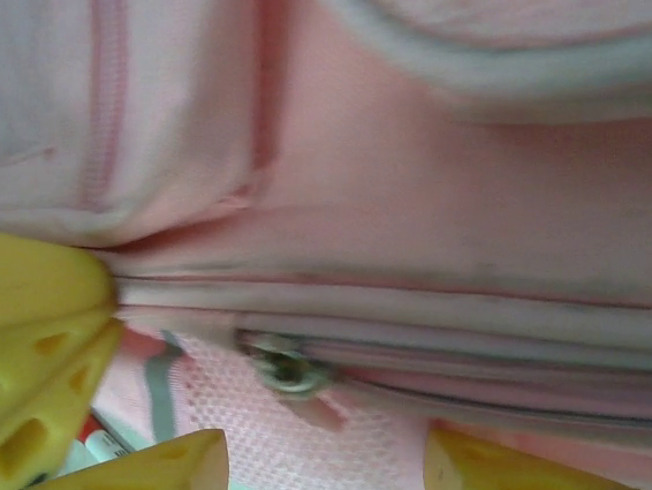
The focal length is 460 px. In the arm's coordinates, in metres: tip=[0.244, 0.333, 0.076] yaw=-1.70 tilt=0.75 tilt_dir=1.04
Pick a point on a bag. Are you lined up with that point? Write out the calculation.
Bag: pixel (353, 265)
Where the gripper would land if lowered straight down: (346, 440)
Error right in the picture ≈ 0.007 m
Error up in the picture ≈ 0.040 m
Picture right, in the arm's axes = (cos(yaw), sin(yaw)) = (cos(-1.70), sin(-1.70)) = (-0.129, -0.992)
Picture up, in the arm's axes = (-sin(yaw), cos(yaw)) = (0.992, -0.129)
Move = error right × picture right + error up × picture up = 0.007 × (-0.129, -0.992) + 0.040 × (0.992, -0.129) = (0.039, -0.012) m
Target = tip + move = (0.244, 0.333) + (0.039, -0.012) = (0.283, 0.321) m
Distance to move = √(0.039² + (-0.012)²) = 0.041 m
Lined up (within 0.02 m)? 0.041 ≥ 0.02, so no
